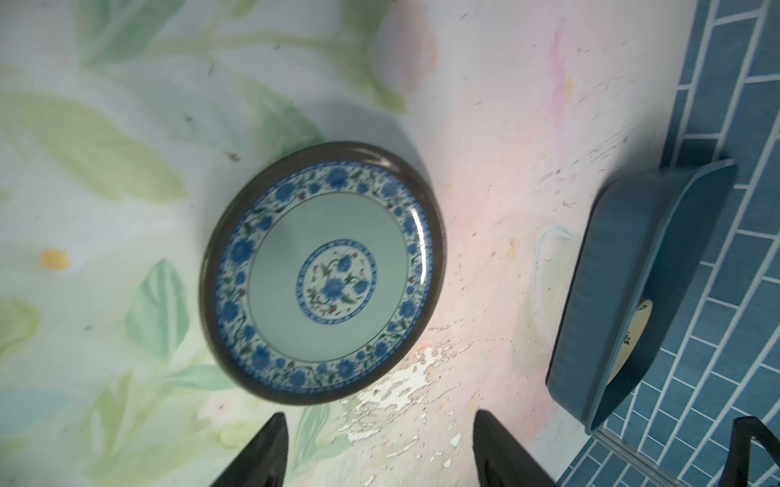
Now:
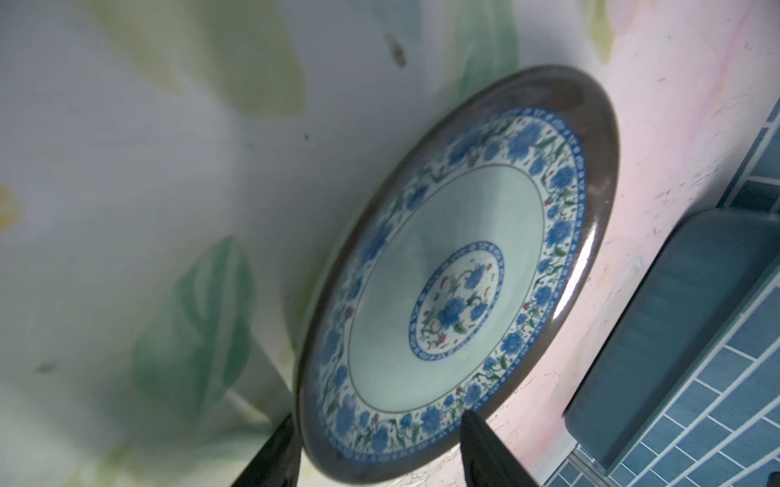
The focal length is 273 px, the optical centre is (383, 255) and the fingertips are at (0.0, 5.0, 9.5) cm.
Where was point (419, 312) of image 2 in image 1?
[302, 290]
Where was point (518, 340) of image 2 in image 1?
[412, 306]
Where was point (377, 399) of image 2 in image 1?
[290, 351]
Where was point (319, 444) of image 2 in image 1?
[236, 370]
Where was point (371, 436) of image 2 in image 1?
[288, 375]
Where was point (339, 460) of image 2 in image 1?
[259, 384]
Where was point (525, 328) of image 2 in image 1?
[415, 296]
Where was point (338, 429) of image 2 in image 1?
[254, 365]
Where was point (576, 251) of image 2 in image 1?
[433, 234]
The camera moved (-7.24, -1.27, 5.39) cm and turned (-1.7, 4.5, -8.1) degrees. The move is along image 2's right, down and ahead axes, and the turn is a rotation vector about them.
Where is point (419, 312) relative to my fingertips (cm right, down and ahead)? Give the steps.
In image 1: (302, 290)
Lens distortion: small
Without the rotation = (302, 290) rotated by (1.7, -4.5, 8.1) degrees = (275, 269)
Shift in x = 275 − 419 = -144 px
Pixels from centre = 275 − 383 = -108 px
Depth = (focal length × move right − pixels from centre × move ahead) ÷ shift = (273 × (-7.24) − (-108) × 5.39) ÷ (-144) = (-1976.52 − (-582.12)) ÷ (-144) = -1394.4 ÷ (-144) = 9.7 cm
Right of the camera = (x − centre x) × depth ÷ focal length = (419 − 383) × 9.7 ÷ 273 = 1.3 cm
Down from the camera = (y − centre y) × depth ÷ focal length = (312 − 255) × 9.7 ÷ 273 = 2.0 cm
Offset = (right, down, depth) − fingertips = (1.3, 2.0, 9.7) − (0.0, 5.0, 9.5) = (1.3, -3.0, 0.2) cm
Is that point where the fingertips would close? no
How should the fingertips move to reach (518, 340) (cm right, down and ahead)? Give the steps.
In image 1: (412, 306)
Lens distortion: small
Without the rotation = (412, 306) rotated by (1.7, -4.5, 8.1) degrees = (384, 300)
Shift in x = 384 − 518 = -134 px
Pixels from centre = 384 − 383 = 1 px
Depth = (focal length × move right − pixels from centre × move ahead) ÷ shift = (273 × (-7.24) − 1 × 5.39) ÷ (-134) = (-1976.52 − 5.39) ÷ (-134) = -1981.91 ÷ (-134) = 14.8 cm
Right of the camera ≈ 7.4 cm
Down from the camera ≈ 4.3 cm
Offset = (right, down, depth) − fingertips = (7.4, 4.3, 14.8) − (0.0, 5.0, 9.5) = (7.4, -0.7, 5.3) cm
Is that point where the fingertips would close? no
